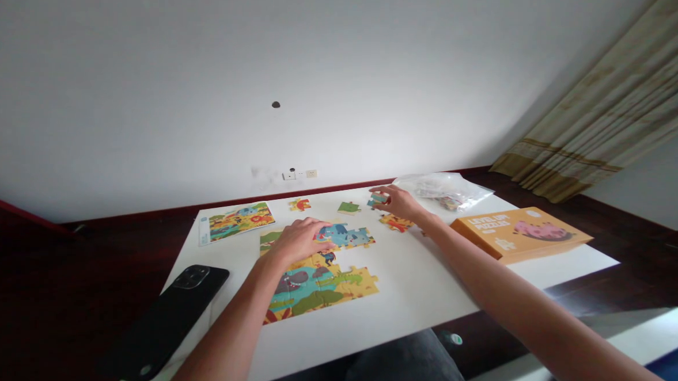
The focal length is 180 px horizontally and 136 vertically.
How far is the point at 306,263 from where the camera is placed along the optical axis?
35.9 centimetres

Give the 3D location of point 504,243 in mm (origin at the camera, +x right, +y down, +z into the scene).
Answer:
(328, 139, 358)

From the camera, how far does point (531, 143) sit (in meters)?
1.73

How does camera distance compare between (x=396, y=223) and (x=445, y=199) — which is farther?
(x=445, y=199)

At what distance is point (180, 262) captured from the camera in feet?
1.19

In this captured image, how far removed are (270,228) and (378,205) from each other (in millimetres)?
294

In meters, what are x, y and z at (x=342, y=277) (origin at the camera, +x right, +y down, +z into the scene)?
(0.007, 0.224, 0.340)

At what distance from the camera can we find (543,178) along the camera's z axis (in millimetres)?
1642

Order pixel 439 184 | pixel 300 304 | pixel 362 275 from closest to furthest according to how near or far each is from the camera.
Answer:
pixel 300 304 → pixel 362 275 → pixel 439 184

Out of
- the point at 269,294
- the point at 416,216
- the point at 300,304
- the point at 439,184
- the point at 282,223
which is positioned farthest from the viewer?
the point at 439,184

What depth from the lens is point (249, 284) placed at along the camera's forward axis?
26.2 centimetres

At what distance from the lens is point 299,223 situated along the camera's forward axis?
408 millimetres

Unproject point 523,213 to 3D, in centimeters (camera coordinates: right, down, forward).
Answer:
(44.7, 7.5, 44.2)

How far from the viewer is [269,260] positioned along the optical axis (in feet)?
0.95

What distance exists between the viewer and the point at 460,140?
1714 millimetres

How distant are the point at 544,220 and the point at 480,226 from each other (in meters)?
0.16

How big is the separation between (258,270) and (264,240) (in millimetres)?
147

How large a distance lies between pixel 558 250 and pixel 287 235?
0.53 meters

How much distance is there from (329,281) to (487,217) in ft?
1.33

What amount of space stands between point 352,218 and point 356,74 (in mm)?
1334

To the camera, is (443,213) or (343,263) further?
(443,213)

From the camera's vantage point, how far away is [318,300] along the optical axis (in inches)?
11.94

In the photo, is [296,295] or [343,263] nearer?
[296,295]
